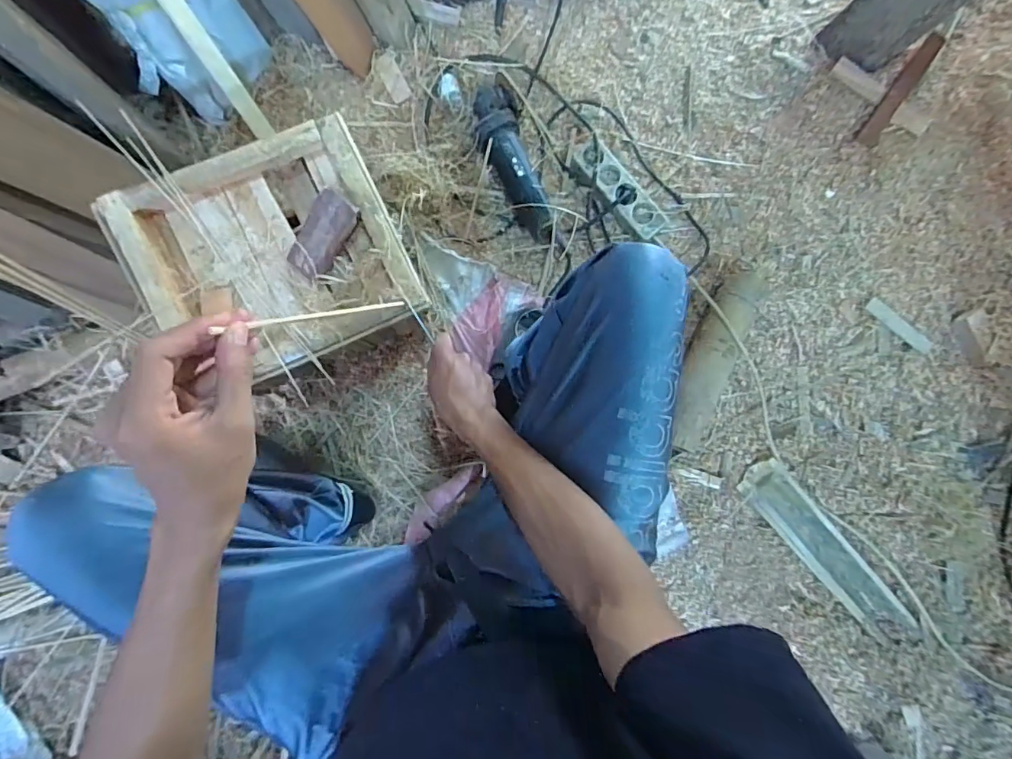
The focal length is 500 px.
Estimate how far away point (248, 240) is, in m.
0.57
